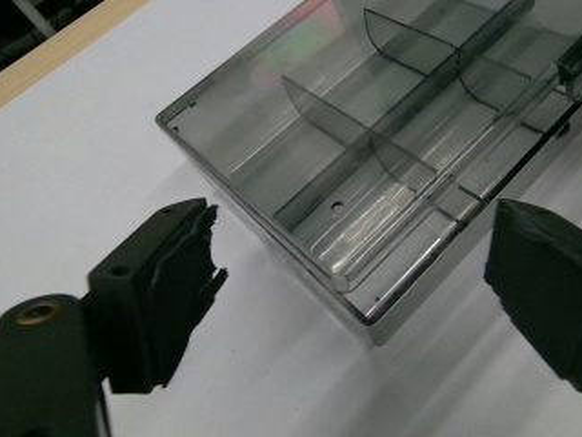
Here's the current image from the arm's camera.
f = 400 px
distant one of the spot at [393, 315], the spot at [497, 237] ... spot at [393, 315]
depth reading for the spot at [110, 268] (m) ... 0.072
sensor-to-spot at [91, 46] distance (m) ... 0.313
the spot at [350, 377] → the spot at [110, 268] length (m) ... 0.102
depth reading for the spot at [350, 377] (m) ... 0.143
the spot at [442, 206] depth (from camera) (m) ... 0.164
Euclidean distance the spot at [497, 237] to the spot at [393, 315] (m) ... 0.041
